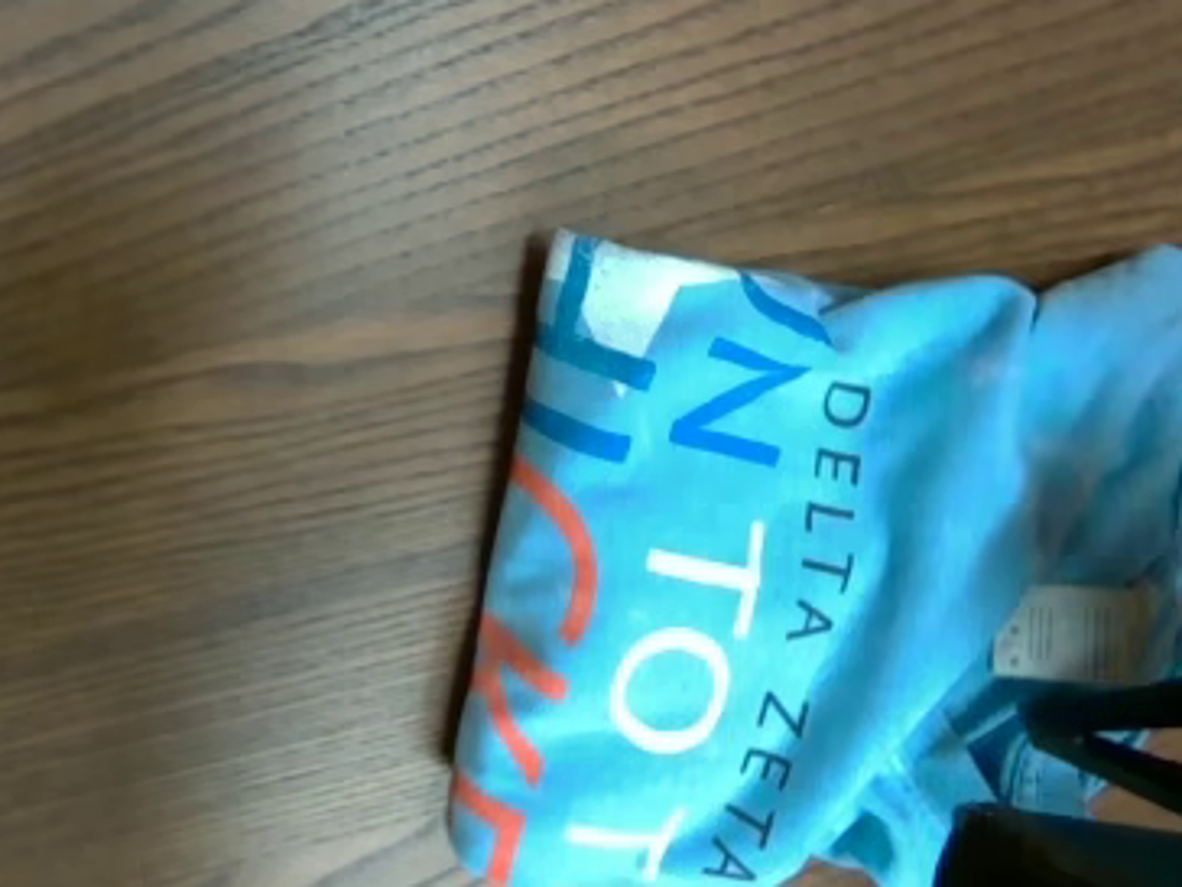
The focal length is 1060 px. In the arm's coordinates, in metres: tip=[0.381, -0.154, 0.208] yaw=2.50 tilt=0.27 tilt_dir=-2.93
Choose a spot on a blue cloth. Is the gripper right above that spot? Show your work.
Blue cloth: pixel (819, 459)
Spot straight below the gripper: (313, 397)
Gap right in the picture ≈ 0.140 m
Gap up in the picture ≈ -0.015 m
Picture right, in the arm's axes = (cos(yaw), sin(yaw)) = (cos(2.50), sin(2.50)) = (-0.801, 0.598)
Picture up, in the arm's axes = (-sin(yaw), cos(yaw)) = (-0.598, -0.801)
Move = gap right × picture right + gap up × picture up = 0.140 × (-0.801, 0.598) + (-0.015) × (-0.598, -0.801) = (-0.103, 0.096) m
Goal = tip + move = (0.381, -0.154) + (-0.103, 0.096) = (0.278, -0.058) m
Distance to move = √((-0.103)² + 0.096²) = 0.141 m
Lined up (within 0.02 m)? 0.141 ≥ 0.02, so no
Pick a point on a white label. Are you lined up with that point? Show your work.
White label: pixel (1073, 638)
Spot straight below the gripper: (313, 397)
Gap right in the picture ≈ 0.220 m
Gap up in the picture ≈ -0.069 m
Picture right, in the arm's axes = (cos(yaw), sin(yaw)) = (cos(2.50), sin(2.50)) = (-0.801, 0.598)
Picture up, in the arm's axes = (-sin(yaw), cos(yaw)) = (-0.598, -0.801)
Move = gap right × picture right + gap up × picture up = 0.220 × (-0.801, 0.598) + (-0.069) × (-0.598, -0.801) = (-0.135, 0.187) m
Goal = tip + move = (0.381, -0.154) + (-0.135, 0.187) = (0.246, 0.033) m
Distance to move = √((-0.135)² + 0.187²) = 0.231 m
Lined up (within 0.02 m)? 0.231 ≥ 0.02, so no
